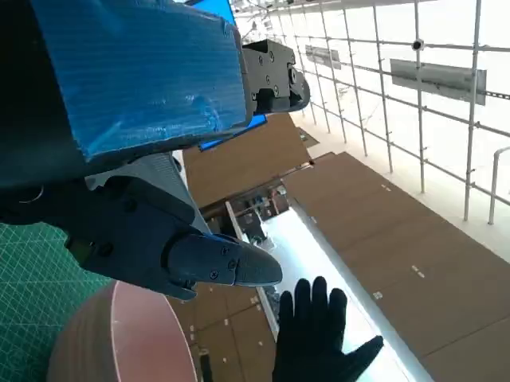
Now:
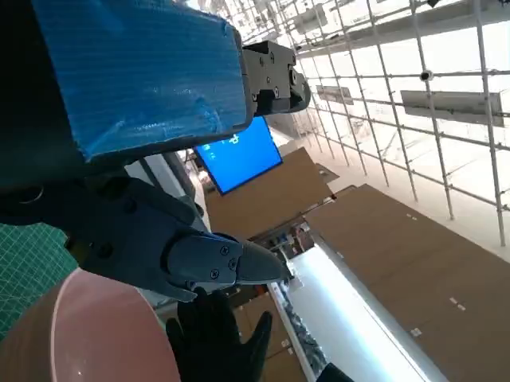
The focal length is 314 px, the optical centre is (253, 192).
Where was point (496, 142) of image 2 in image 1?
[475, 121]
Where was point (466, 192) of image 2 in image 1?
[440, 167]
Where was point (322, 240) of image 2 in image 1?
[297, 204]
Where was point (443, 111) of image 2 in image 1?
[429, 84]
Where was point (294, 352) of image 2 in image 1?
[262, 309]
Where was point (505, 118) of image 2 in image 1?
[488, 97]
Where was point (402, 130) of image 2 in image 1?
[387, 100]
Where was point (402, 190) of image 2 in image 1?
[379, 161]
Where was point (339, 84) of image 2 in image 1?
[329, 46]
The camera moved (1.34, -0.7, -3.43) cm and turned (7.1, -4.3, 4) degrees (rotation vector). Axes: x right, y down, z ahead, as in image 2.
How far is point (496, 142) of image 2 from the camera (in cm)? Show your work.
Same point in image 1: (475, 121)
Lens distortion: small
With the camera's turn undone = (475, 121) rotated by (-7.1, 4.3, -4) degrees = (502, 142)
Disparity in x = 502 - 496 = 6 px, too small to triangulate
Depth ≈ 248.7 cm
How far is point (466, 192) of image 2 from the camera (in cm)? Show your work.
Same point in image 1: (440, 167)
Lens distortion: small
With the camera's turn undone = (440, 167) rotated by (-7.1, 4.3, -4) degrees = (471, 191)
Disparity in x = 471 - 466 = 5 px, too small to triangulate
Depth ≈ 294.5 cm
